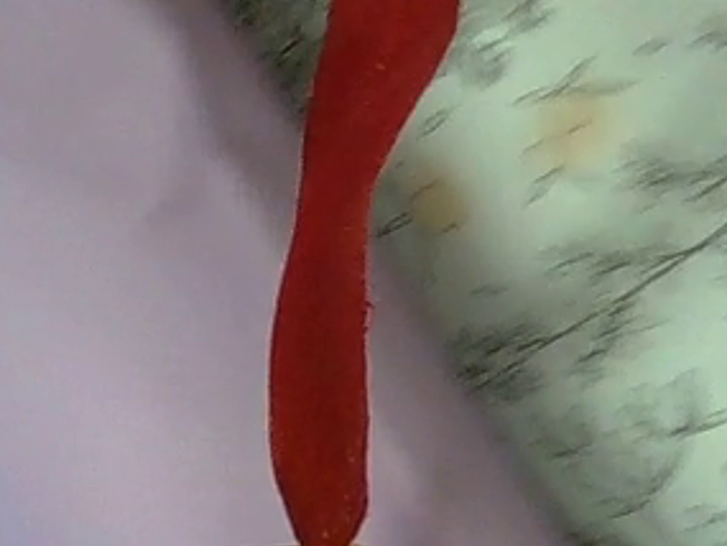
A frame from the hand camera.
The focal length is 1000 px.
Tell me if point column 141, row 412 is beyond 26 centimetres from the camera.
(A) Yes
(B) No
B

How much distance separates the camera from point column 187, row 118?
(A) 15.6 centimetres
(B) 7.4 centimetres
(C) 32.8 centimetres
A

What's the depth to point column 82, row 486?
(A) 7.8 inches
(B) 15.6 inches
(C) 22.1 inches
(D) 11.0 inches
A

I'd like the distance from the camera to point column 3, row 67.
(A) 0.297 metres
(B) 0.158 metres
B

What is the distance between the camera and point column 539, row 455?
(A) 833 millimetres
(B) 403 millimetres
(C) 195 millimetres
C

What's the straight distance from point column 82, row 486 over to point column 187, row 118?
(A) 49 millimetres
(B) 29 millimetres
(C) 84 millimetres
C

